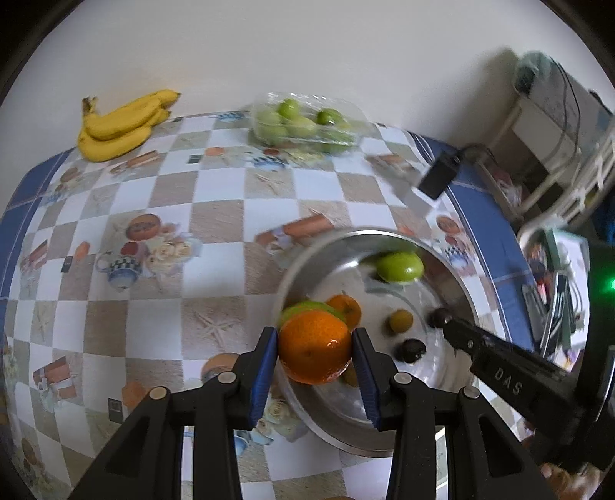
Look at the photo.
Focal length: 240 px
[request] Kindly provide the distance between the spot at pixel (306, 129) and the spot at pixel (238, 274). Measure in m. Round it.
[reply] Roughly 0.23 m.
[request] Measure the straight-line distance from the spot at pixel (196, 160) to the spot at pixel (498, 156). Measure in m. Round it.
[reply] Roughly 0.74 m.
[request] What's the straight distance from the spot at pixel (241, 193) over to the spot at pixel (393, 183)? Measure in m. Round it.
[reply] Roughly 0.24 m.
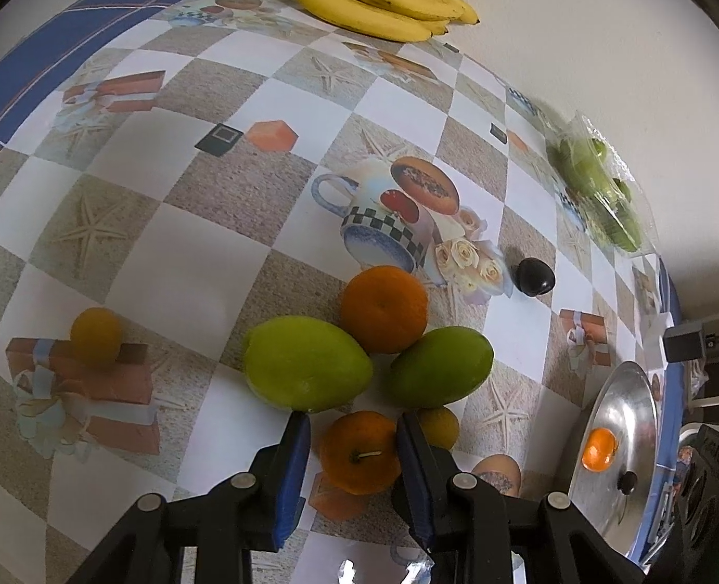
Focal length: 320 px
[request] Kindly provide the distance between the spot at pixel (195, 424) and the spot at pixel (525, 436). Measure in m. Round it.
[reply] Roughly 0.20 m.
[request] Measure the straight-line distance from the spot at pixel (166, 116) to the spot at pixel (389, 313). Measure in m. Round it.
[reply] Roughly 0.18 m.
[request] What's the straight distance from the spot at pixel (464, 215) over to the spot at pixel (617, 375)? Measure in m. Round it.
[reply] Roughly 0.19 m.
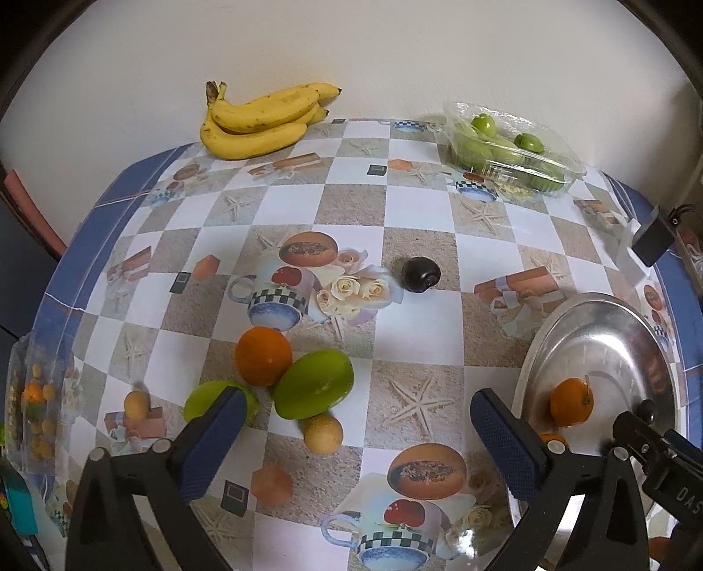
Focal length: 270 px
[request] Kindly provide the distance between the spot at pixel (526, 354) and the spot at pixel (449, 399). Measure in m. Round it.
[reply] Roughly 0.07 m.
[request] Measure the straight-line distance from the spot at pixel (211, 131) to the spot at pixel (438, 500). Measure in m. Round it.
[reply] Roughly 0.49 m.
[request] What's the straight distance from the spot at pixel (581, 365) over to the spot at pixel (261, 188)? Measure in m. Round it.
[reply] Roughly 0.37 m.
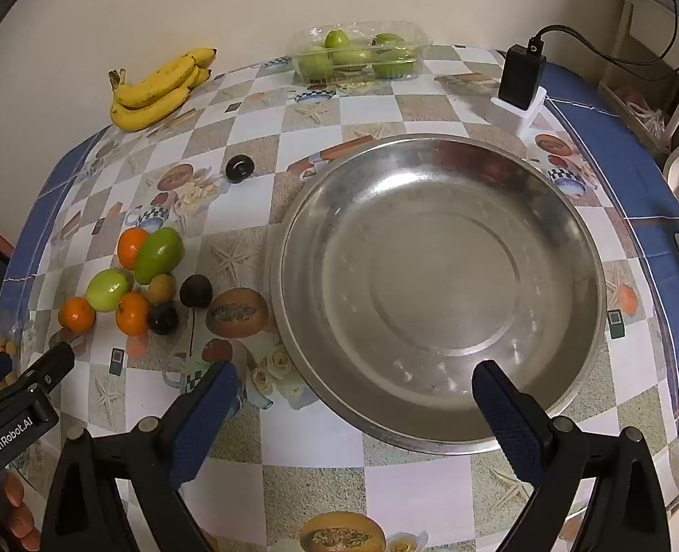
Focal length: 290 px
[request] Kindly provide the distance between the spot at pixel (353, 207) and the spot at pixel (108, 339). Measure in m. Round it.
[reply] Roughly 0.26 m.
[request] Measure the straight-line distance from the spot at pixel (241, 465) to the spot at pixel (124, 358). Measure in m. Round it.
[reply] Roughly 0.14 m.
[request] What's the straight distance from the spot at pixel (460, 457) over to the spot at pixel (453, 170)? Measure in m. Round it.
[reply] Roughly 0.22 m.
